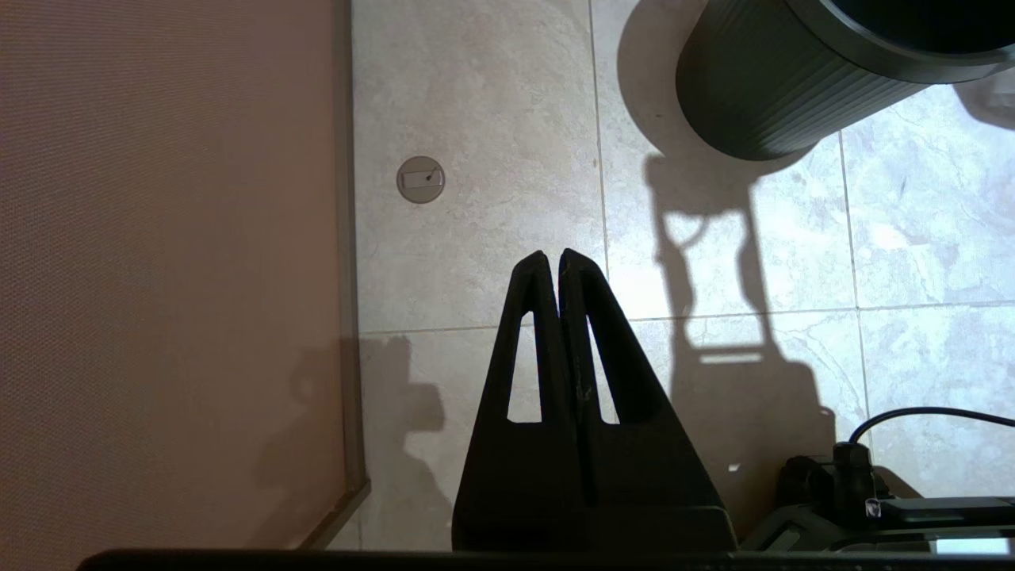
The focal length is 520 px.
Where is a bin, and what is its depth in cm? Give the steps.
Position in the image: (760, 87)
Edge pixels: (676, 80), (976, 80)
Size in the image = 976 - 676 = 300 px
Physical size ≈ 29.6 cm
Depth = focal length * physical size / size in the image = 520 * 29.6 / 300 = 51.3 cm
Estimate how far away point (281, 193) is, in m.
0.440
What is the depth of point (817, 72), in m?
0.422
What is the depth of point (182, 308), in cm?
30.7
